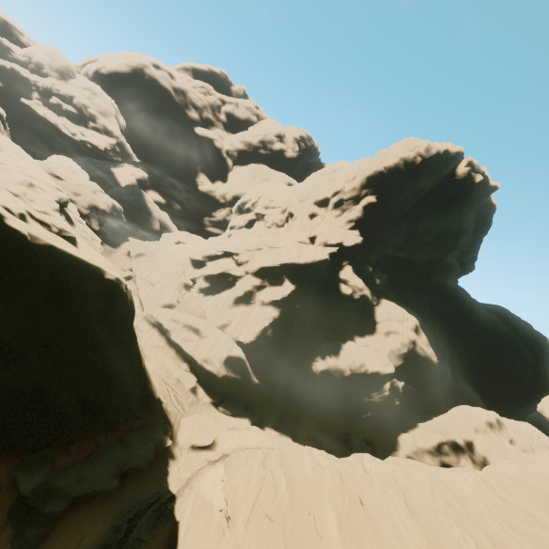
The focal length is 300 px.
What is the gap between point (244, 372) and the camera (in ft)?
104

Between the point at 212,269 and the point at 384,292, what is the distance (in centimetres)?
2409

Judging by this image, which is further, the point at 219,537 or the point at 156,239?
the point at 156,239

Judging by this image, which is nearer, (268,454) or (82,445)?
(82,445)

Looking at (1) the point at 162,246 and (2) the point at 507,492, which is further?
(1) the point at 162,246

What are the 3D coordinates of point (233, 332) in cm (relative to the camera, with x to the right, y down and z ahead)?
(-464, 657, 3361)

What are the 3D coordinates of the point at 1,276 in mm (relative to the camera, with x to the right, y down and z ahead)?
(-10857, 107, 11613)

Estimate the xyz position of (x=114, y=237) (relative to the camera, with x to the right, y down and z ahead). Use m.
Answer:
(-29.36, -6.72, 54.36)

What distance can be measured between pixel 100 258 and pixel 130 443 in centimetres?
1176

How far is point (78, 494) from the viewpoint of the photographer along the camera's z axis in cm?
1420

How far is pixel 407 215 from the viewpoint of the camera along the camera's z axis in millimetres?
44344

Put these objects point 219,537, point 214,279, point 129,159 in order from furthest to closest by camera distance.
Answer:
point 129,159, point 214,279, point 219,537

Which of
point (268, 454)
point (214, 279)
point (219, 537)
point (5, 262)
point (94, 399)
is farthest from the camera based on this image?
point (214, 279)

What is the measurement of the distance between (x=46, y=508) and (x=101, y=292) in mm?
10121

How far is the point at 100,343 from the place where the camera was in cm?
1546

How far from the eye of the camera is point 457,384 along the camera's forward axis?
4211cm

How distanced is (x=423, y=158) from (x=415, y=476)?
40181mm

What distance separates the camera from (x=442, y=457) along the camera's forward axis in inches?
1201

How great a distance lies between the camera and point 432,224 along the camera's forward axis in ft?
148

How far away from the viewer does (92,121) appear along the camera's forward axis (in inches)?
2616

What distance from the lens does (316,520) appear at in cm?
1256

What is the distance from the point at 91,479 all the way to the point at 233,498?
7.49 m

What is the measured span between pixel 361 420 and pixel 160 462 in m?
22.4
